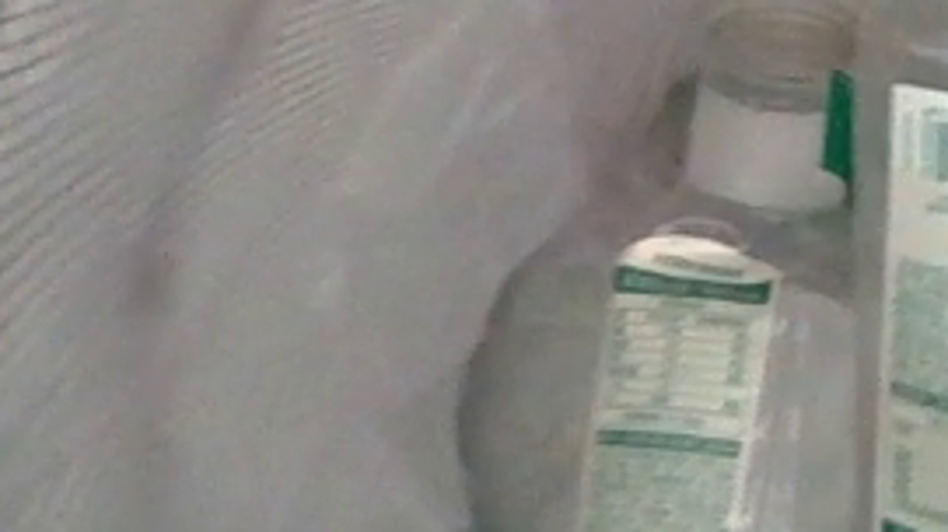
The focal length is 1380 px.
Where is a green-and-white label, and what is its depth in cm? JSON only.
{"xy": [690, 316], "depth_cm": 31.6}
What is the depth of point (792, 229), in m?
0.347
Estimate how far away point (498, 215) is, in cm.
33.5
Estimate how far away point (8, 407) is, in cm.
17.0
